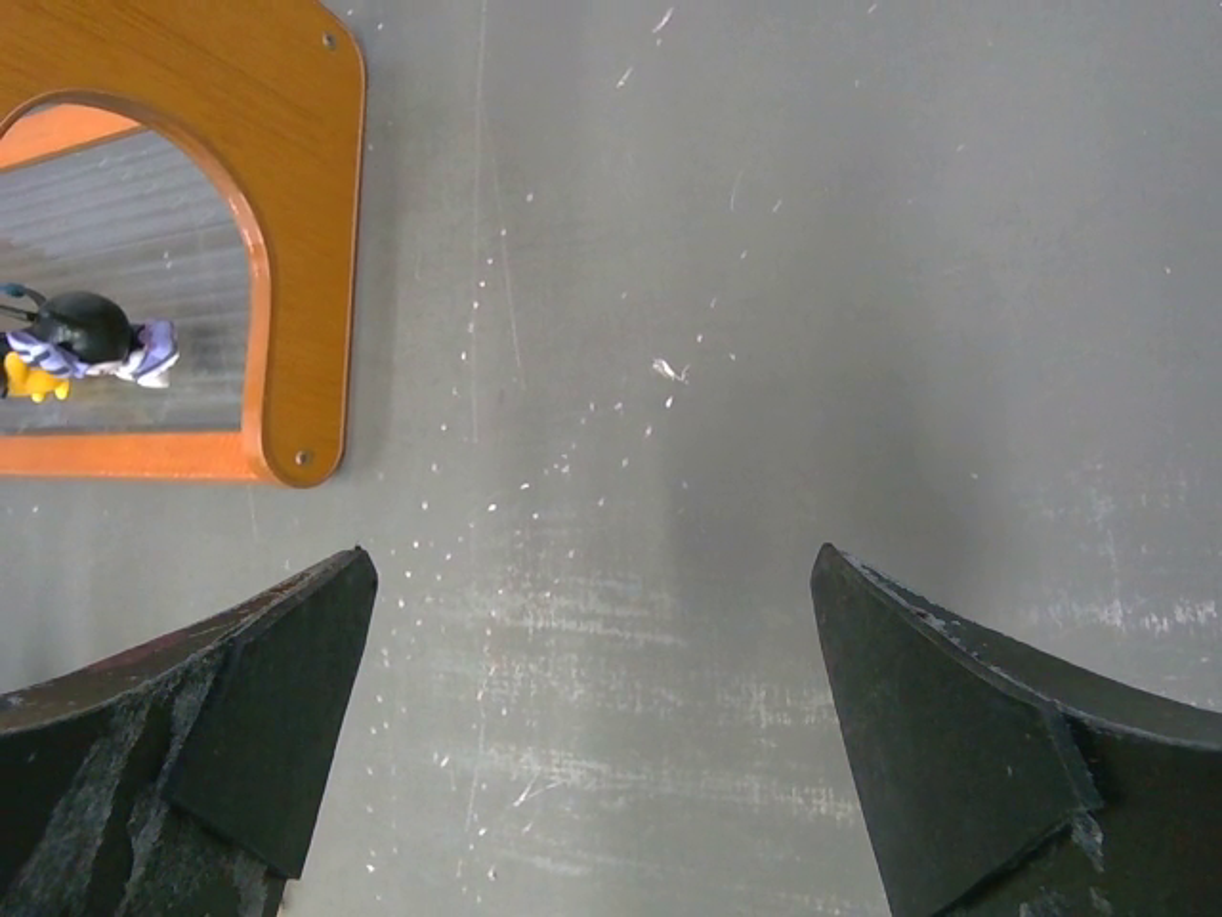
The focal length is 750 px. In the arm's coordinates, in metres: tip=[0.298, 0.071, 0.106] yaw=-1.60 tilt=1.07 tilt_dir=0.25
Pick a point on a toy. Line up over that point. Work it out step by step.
Toy: at (79, 335)
Where the gripper would land: (731, 566)
Gap right in the picture ≈ -0.241 m
Gap up in the picture ≈ 0.086 m
Picture right, in the arm's axes = (cos(yaw), sin(yaw)) = (cos(-1.60), sin(-1.60)) = (-0.029, -1.000)
Picture up, in the arm's axes = (-sin(yaw), cos(yaw)) = (1.000, -0.029)
Move = gap right × picture right + gap up × picture up = -0.241 × (-0.029, -1.000) + 0.086 × (1.000, -0.029) = (0.093, 0.239) m
Target = tip + move = (0.298, 0.071) + (0.093, 0.239) = (0.391, 0.310) m
Distance to move = √(0.093² + 0.239²) = 0.256 m
Lined up before the move (within 0.02 m)? 0.256 ≥ 0.02, so no
